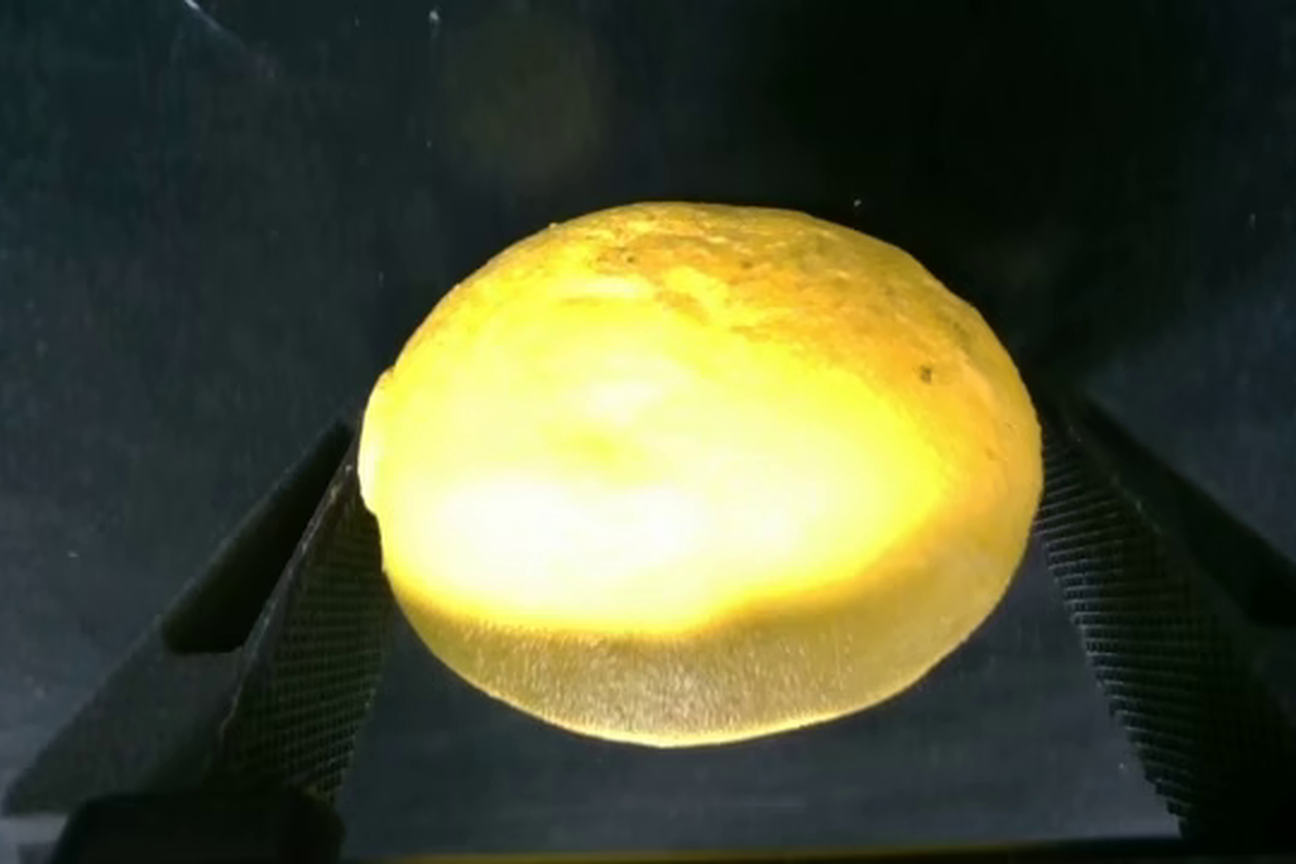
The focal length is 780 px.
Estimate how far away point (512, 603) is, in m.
0.078
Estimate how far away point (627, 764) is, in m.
0.203
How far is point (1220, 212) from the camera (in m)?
0.102
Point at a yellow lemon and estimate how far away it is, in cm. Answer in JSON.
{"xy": [702, 442], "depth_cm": 7.1}
